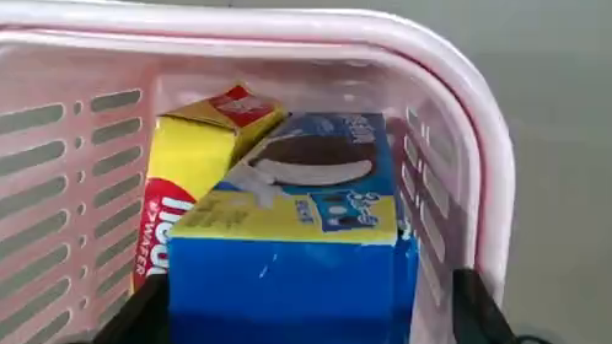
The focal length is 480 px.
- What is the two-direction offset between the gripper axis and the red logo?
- left: 72 mm, up: 4 mm
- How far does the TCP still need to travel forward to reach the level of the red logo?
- 54 mm
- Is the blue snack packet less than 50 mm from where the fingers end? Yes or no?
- yes
